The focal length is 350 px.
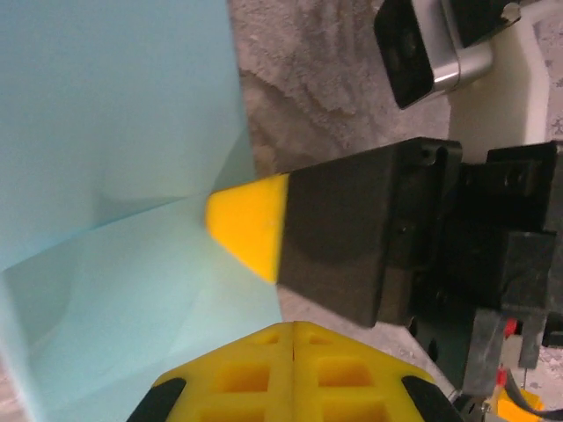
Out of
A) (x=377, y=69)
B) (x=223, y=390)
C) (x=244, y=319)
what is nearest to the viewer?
(x=223, y=390)

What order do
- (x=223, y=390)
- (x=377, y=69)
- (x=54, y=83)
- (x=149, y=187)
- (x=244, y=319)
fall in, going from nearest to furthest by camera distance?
(x=223, y=390), (x=54, y=83), (x=149, y=187), (x=244, y=319), (x=377, y=69)

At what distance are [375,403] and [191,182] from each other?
9.7 centimetres

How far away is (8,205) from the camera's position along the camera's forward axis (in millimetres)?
93

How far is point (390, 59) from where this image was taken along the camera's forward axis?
0.141m

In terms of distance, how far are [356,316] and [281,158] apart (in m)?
0.079

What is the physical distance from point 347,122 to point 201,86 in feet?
0.287

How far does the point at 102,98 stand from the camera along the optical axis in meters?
0.106

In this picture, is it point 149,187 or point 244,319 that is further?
point 244,319

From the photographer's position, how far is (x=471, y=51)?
0.369 ft

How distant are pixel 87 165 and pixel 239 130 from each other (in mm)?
58

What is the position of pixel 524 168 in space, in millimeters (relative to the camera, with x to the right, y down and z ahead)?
(61, -11, 87)

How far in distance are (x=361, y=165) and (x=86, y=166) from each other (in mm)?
84

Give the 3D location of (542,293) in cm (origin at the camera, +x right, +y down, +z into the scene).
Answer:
(6.2, 2.0, 8.2)

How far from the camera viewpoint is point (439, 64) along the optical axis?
0.116 m

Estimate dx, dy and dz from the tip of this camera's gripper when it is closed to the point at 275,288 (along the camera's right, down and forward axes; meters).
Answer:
(-0.006, 0.002, 0.071)

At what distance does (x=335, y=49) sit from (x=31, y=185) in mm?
144

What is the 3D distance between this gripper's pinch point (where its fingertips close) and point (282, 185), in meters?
0.045

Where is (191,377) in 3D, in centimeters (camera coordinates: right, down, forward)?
(-1.8, 3.1, 6.4)

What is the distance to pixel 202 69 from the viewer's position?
0.127 metres

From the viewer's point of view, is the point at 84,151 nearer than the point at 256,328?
Yes

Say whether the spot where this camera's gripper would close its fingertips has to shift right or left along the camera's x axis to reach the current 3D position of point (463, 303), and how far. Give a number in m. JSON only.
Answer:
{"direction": "right", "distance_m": 0.045}

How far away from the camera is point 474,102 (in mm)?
127

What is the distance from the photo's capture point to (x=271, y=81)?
5.83 inches

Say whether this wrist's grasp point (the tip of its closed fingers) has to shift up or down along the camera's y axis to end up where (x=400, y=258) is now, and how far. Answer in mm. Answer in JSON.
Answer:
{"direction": "up", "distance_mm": 20}

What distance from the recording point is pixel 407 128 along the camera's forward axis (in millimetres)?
227

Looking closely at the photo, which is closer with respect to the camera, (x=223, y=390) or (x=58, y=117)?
(x=223, y=390)
